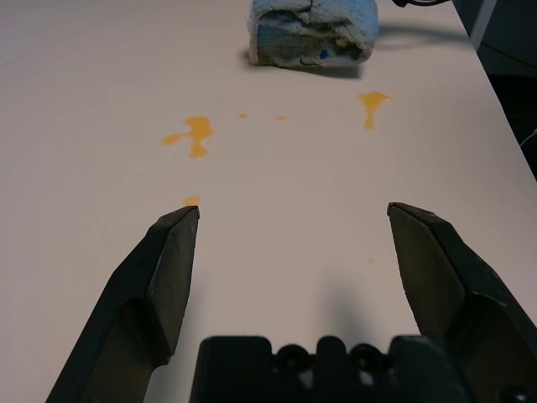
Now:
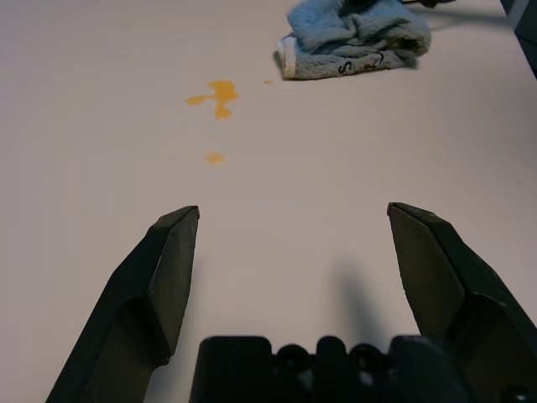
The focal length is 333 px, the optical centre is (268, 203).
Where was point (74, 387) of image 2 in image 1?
on the gripper
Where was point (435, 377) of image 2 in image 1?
on the gripper
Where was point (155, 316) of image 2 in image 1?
on the gripper
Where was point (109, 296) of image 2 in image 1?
on the gripper
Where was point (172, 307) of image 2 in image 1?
on the gripper
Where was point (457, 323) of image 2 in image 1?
on the gripper
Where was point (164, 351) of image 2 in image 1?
on the gripper
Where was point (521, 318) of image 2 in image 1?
on the gripper
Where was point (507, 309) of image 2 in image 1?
on the gripper
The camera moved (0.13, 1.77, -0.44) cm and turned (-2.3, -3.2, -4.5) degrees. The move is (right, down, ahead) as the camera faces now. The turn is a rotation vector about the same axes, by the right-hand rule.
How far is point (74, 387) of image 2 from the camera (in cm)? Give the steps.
Match in image 1: it moves with the camera, so can't triangulate
Estimated depth ≈ 5.5 cm
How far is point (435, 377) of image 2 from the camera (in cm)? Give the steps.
Match in image 1: it moves with the camera, so can't triangulate
Estimated depth ≈ 5.7 cm
